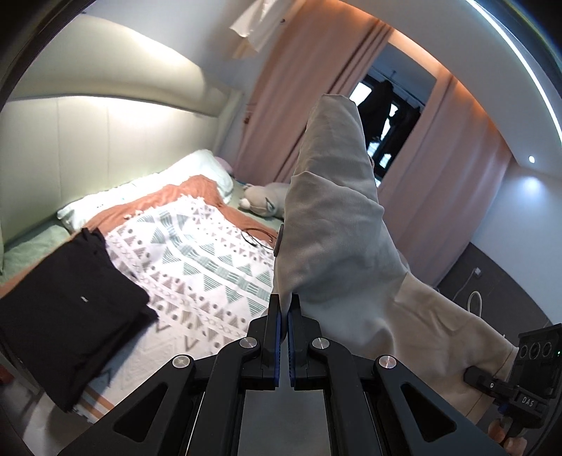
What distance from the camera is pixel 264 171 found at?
1646 millimetres

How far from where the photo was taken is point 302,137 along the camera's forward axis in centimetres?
149.5

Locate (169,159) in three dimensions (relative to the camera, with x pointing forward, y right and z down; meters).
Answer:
(0.977, -0.600, -0.449)

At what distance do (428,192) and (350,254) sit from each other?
76.05 inches

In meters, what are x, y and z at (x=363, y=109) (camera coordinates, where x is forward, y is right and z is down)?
(1.580, 0.729, -1.215)

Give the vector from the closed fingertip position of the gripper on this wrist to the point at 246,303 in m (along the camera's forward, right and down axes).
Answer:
(0.510, -0.110, 0.146)

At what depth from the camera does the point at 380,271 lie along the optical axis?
0.479 ft

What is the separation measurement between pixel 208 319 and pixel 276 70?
1.699 meters

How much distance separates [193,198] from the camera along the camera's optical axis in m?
0.867

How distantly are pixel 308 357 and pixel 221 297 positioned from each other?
0.575 metres

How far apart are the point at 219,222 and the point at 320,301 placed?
34.41 inches

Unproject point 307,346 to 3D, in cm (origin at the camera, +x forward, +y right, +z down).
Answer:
(7.9, 1.0, 4.0)

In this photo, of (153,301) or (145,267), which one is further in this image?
(145,267)

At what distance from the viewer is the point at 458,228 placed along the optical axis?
5.272 feet

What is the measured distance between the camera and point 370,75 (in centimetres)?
176.4

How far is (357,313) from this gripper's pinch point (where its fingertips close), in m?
0.054

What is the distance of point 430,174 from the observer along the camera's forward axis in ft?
4.838

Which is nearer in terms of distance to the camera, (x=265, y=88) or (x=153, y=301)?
(x=153, y=301)

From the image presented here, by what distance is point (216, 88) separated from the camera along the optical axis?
1.070 meters

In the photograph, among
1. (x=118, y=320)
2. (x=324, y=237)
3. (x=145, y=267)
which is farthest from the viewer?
(x=145, y=267)

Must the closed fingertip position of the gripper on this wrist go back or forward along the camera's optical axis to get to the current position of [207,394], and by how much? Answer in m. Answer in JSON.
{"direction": "back", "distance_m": 0.080}

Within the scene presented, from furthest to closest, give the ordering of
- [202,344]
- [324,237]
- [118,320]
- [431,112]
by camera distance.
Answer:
[431,112] → [202,344] → [118,320] → [324,237]

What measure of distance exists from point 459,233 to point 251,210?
198.3 centimetres

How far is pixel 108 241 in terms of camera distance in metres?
0.446

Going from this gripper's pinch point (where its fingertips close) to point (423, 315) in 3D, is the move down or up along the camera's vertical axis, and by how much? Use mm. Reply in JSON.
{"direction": "down", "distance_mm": 30}

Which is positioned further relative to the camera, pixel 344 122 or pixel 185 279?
pixel 185 279

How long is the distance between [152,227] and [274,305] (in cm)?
63.0
